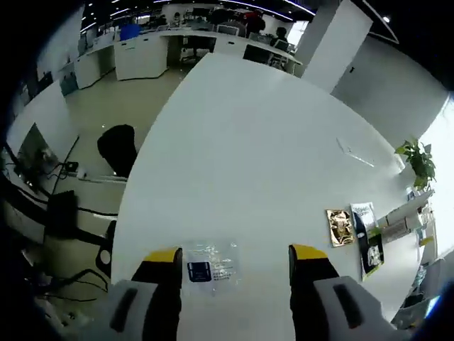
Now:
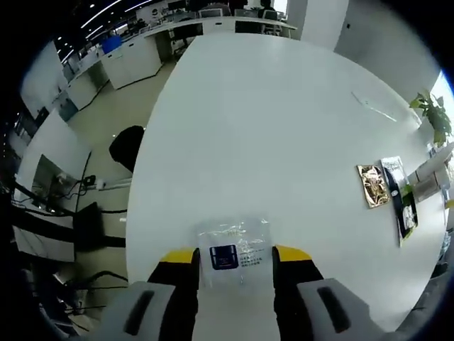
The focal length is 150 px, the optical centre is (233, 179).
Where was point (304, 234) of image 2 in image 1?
[268, 261]
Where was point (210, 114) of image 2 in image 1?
[203, 142]
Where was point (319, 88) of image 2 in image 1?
[307, 131]
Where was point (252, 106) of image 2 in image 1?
[242, 141]
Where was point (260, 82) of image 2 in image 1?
[254, 117]
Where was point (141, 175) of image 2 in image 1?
[133, 186]
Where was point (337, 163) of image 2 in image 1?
[308, 204]
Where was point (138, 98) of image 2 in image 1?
[136, 97]
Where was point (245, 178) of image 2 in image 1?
[225, 208]
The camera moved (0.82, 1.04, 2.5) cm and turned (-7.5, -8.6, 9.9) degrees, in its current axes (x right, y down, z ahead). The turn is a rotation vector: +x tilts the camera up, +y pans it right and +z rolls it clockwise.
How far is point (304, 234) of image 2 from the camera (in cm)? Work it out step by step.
In image 1: (268, 261)
Lens distortion: too large to triangulate
Depth ~ 12.7 cm
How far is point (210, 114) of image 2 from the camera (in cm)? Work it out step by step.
In image 1: (203, 142)
Lens distortion: too large to triangulate
Depth ~ 18.7 cm
